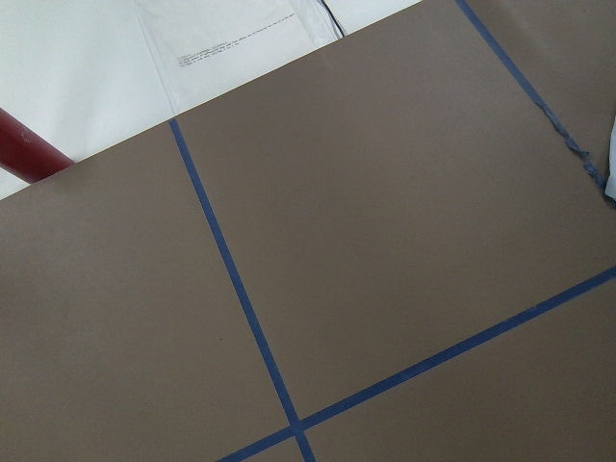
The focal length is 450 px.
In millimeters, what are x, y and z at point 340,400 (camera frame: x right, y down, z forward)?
(32, 168, 451)

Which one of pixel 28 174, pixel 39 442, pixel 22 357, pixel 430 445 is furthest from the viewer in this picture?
pixel 28 174

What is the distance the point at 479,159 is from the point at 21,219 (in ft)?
1.85

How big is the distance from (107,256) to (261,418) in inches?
10.29

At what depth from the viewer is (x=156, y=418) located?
0.47 metres

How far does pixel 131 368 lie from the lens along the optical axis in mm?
488

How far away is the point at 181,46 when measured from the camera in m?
0.74

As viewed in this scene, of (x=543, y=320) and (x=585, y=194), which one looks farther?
(x=585, y=194)

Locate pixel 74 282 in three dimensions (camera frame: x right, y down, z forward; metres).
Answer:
(-0.276, 0.058, 0.527)

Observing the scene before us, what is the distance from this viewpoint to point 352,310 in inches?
18.73

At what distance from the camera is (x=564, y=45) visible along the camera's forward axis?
1.766 feet

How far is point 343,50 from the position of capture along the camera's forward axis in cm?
57.8

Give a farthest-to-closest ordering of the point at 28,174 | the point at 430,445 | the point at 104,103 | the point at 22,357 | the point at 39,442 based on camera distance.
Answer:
the point at 104,103 → the point at 28,174 → the point at 22,357 → the point at 39,442 → the point at 430,445

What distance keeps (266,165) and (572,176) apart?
34.5 centimetres

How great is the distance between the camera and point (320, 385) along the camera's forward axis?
0.46 m

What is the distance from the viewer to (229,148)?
1.824 ft

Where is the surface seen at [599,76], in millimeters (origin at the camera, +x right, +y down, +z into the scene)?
(340, -184, 520)

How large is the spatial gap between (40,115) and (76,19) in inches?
7.69

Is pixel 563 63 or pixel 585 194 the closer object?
pixel 585 194

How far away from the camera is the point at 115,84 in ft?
2.43

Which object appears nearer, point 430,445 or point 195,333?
point 430,445

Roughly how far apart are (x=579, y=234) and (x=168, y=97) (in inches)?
23.86

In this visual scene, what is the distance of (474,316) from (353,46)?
365 millimetres
